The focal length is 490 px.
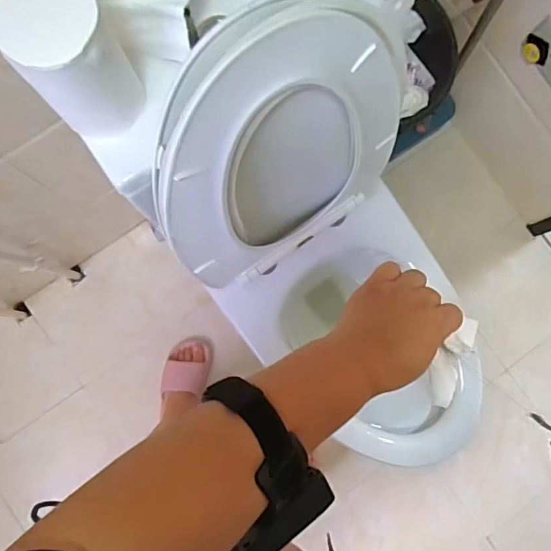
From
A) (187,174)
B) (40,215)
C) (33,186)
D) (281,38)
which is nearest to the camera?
(281,38)

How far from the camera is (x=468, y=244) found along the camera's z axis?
130.8cm

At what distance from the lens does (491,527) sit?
1.191 meters

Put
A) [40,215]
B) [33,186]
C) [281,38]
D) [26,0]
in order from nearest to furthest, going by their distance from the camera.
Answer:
[26,0] < [281,38] < [33,186] < [40,215]

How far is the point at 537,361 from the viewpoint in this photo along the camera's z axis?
1.278m

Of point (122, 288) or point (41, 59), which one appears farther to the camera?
point (122, 288)

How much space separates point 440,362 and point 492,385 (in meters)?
0.993

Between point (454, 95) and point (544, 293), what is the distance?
574 millimetres

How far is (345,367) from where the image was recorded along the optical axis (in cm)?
33.3

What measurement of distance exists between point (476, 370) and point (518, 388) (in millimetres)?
518

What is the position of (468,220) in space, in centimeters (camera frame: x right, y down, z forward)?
(52.3, -15.0, 130.5)

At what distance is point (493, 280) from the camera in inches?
51.02

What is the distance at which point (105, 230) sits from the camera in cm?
113.9

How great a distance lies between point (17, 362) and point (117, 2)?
1015 mm

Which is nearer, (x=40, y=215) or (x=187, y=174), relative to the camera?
(x=187, y=174)

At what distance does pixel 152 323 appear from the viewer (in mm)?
1217

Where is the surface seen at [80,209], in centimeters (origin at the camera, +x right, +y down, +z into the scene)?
(-39.0, -13.1, 98.8)

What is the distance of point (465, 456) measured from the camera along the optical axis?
3.973 feet

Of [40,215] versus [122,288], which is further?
[122,288]

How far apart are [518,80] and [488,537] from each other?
1.085 meters

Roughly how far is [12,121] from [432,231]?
103.1cm

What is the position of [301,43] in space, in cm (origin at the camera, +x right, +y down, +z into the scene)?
(2.4, -21.4, 45.2)

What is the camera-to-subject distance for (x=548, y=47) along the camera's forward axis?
89.8 cm
